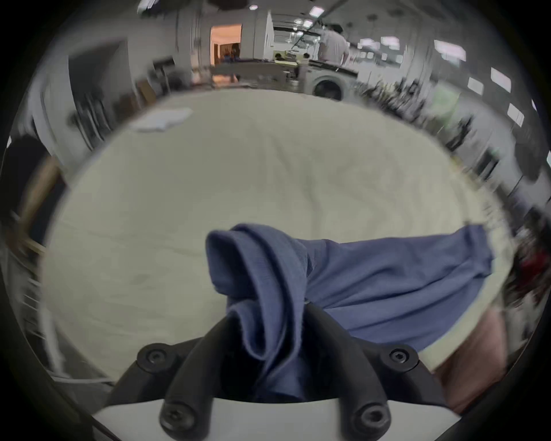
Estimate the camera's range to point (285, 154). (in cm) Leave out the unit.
29.7

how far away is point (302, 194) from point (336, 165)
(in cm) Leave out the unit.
11.0

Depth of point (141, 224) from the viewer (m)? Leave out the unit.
0.206

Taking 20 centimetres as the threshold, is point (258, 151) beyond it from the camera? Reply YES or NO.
YES

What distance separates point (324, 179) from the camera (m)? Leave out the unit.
0.257

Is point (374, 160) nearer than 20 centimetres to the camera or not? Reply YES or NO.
NO

